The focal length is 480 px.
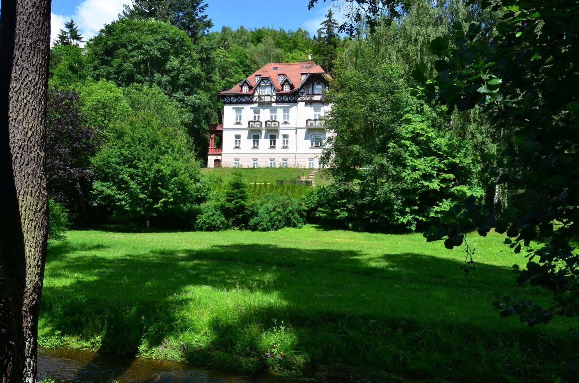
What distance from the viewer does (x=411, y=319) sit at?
892cm

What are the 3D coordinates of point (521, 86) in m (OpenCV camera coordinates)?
(1.48, -0.68, 3.07)

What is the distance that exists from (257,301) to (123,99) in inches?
1445

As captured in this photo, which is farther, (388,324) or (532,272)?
(388,324)

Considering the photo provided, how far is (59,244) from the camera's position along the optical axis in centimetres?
1843

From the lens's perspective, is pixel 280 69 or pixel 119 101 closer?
pixel 119 101

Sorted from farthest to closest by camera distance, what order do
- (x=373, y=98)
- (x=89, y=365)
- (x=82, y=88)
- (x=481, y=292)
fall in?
(x=82, y=88) > (x=373, y=98) > (x=481, y=292) > (x=89, y=365)

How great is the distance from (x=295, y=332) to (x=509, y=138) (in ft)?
56.6

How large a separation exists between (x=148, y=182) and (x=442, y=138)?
18862 mm

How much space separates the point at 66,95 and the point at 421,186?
23.4 meters

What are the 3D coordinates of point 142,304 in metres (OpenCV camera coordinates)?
(-2.97, 2.27, 9.74)

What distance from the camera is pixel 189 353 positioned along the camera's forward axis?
851 cm

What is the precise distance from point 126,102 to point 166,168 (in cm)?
1392

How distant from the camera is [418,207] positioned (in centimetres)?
3132

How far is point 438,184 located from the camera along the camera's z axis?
3012 centimetres

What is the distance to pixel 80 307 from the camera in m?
9.66

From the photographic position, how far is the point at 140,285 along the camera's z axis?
37.4ft

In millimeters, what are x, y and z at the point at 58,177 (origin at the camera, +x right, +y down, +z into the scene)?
(-13735, -861, 28535)

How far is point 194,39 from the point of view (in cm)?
6717

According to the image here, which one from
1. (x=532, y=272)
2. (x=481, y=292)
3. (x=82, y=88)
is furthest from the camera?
(x=82, y=88)

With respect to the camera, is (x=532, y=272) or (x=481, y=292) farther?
(x=481, y=292)

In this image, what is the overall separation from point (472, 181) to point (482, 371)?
25004mm

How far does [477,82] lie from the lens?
9.94 ft
